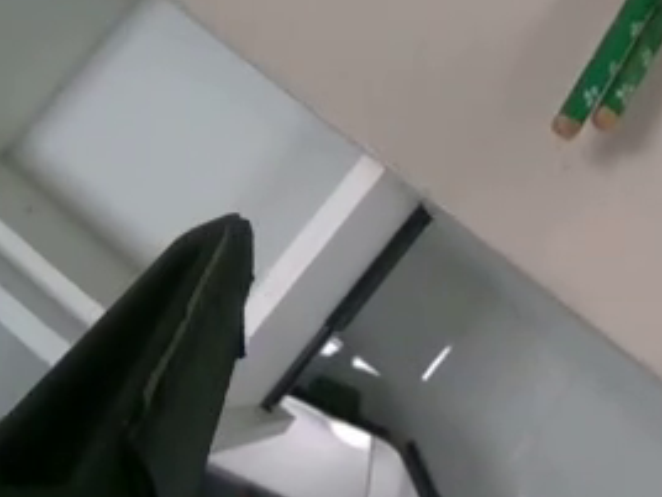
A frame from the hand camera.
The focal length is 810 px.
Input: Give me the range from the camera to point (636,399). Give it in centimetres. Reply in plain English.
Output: In this image, the depth of point (636,399) is roughly 96.2 cm.
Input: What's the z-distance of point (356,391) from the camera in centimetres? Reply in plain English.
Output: From the viewpoint of this photo, point (356,391) is 104.0 cm away.
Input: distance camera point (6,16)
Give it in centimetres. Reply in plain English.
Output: From where the picture was taken, point (6,16) is about 64.2 cm away.
